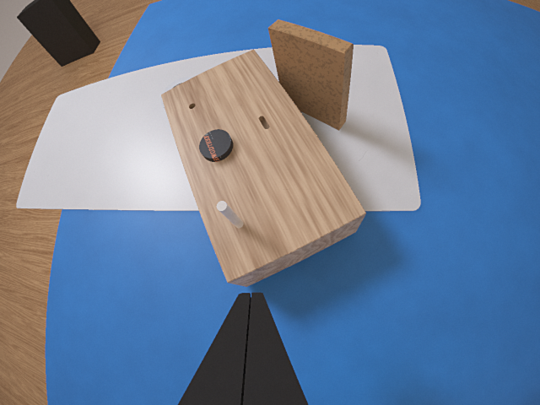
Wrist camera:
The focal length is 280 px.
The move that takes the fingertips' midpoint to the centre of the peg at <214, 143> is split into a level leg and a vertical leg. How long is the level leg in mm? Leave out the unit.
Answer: 120
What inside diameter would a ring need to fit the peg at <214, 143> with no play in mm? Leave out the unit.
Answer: 26
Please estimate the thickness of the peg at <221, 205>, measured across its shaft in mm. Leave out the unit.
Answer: 6
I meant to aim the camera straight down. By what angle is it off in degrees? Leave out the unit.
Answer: 22
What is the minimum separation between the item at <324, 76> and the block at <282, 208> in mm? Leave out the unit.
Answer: 6
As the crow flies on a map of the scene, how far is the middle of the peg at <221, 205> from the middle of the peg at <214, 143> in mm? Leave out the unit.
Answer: 66
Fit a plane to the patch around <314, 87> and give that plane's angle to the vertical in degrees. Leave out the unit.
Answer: 0
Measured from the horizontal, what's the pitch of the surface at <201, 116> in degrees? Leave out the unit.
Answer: 0
